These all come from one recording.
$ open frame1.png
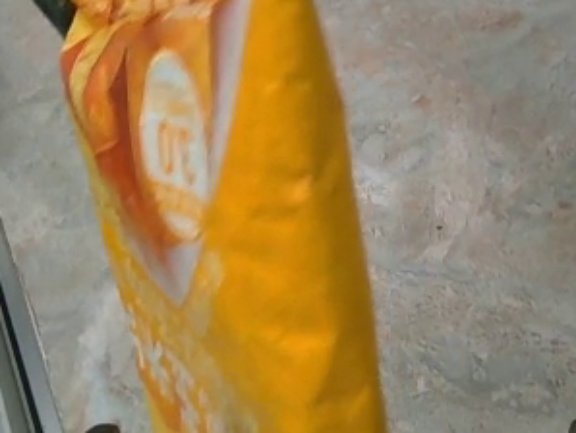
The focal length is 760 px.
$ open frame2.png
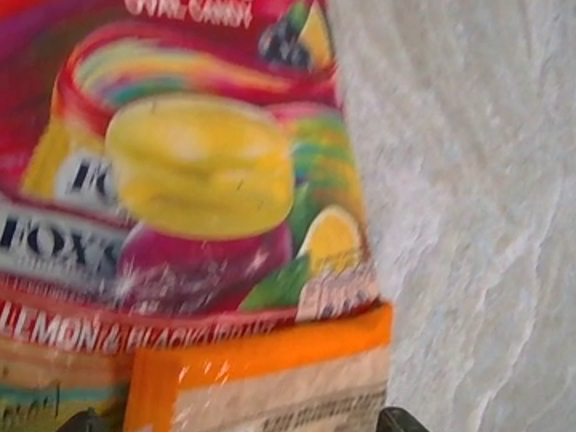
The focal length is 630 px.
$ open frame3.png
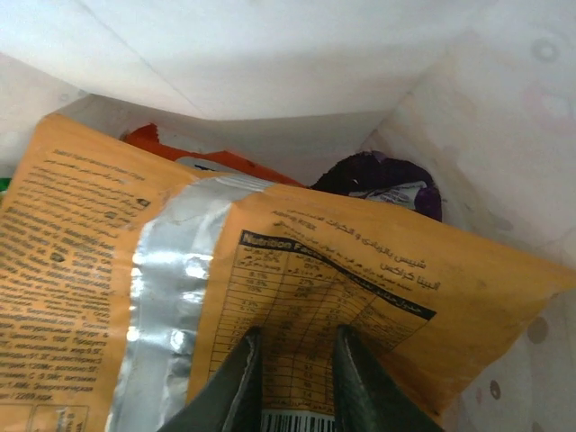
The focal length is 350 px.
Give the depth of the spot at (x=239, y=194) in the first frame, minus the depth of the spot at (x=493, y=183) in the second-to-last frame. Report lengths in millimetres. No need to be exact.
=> -186 millimetres
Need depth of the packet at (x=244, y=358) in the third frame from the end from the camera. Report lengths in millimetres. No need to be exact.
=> 78 millimetres
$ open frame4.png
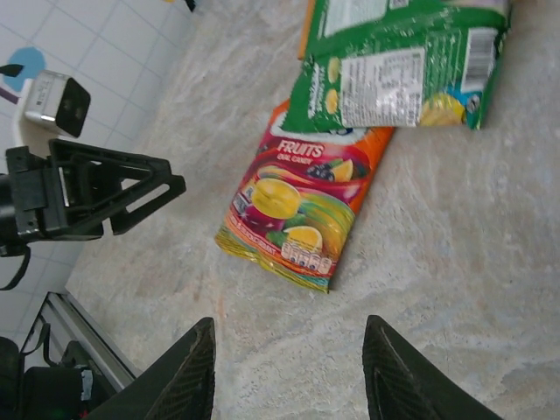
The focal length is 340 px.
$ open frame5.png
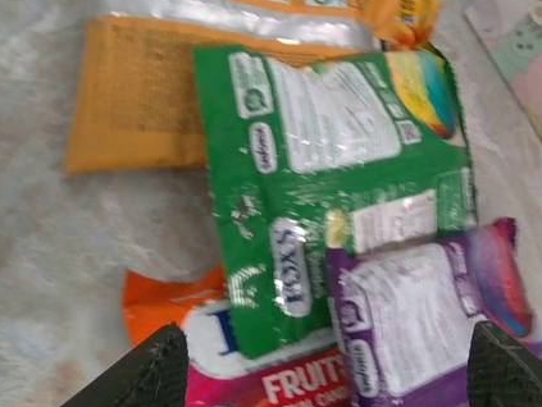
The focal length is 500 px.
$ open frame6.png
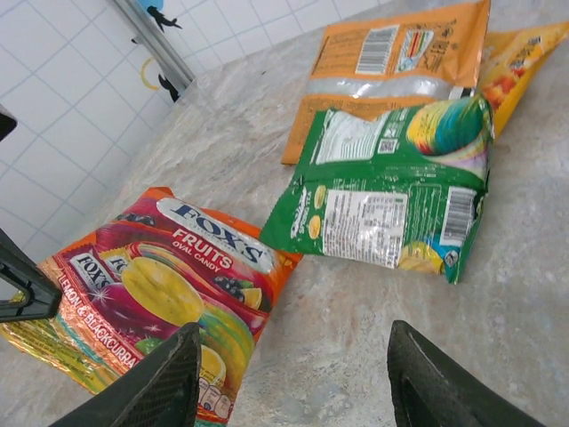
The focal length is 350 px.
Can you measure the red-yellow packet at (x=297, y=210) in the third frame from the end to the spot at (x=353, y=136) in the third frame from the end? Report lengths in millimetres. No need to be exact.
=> 71 millimetres
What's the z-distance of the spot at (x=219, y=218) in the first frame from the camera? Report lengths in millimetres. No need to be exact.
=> 74 millimetres
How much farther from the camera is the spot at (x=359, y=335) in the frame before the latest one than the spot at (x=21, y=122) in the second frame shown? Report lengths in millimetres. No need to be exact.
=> 92 millimetres
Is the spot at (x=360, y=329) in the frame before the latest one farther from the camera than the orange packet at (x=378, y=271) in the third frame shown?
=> Yes
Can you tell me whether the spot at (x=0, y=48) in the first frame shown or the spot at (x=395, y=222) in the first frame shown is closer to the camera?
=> The spot at (x=395, y=222) in the first frame shown
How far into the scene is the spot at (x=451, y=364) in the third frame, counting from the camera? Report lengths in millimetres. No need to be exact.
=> 90 millimetres
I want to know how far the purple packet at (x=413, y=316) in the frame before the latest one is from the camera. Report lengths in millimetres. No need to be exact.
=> 217 millimetres
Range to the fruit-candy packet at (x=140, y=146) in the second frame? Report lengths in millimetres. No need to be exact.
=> 121 millimetres
